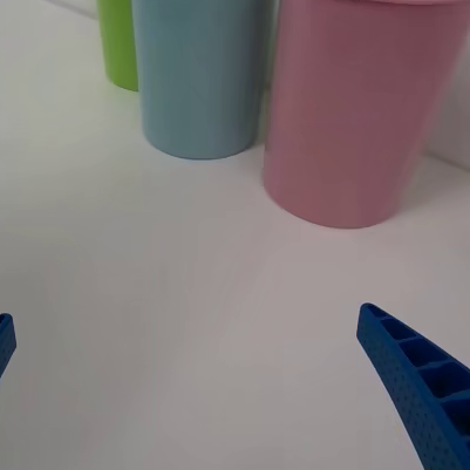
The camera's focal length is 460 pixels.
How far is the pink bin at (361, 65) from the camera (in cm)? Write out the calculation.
Physical size ≈ 13.7 cm
Opposite edges: (273, 80), (439, 96)
Size in the image = √((439 − 273)² + (96 − 80)²) = 167 px
Depth = focal length × physical size ÷ size in the image = 460 × 13.7 ÷ 167 = 37.7 cm
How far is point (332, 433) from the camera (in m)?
0.302
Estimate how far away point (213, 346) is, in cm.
35.3
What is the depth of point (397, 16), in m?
0.319
